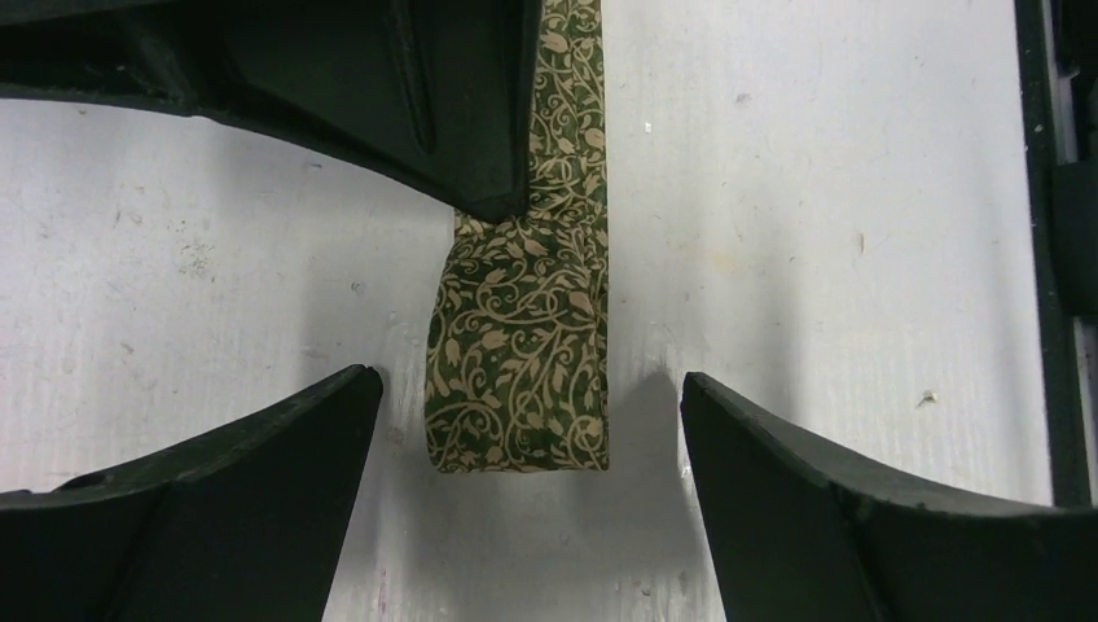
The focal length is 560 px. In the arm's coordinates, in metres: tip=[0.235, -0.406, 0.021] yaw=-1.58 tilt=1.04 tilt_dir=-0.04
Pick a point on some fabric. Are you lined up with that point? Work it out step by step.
Fabric: pixel (515, 342)
Going straight down, the gripper lands at: (526, 381)
Gap right in the image ≈ -0.003 m
Gap up in the image ≈ 0.007 m
Image right, in the arm's axes = (cos(yaw), sin(yaw)) = (cos(-1.58), sin(-1.58)) = (-0.009, -1.000)
Image up, in the arm's axes = (-sin(yaw), cos(yaw)) = (1.000, -0.009)
Move = gap right × image right + gap up × image up = -0.003 × (-0.009, -1.000) + 0.007 × (1.000, -0.009) = (0.007, 0.003) m
Goal = tip + move = (0.235, -0.406) + (0.007, 0.003) = (0.242, -0.403) m
Distance to move = √(0.007² + 0.003²) = 0.008 m
Lined up (within 0.02 m)? 0.008 < 0.02, so yes
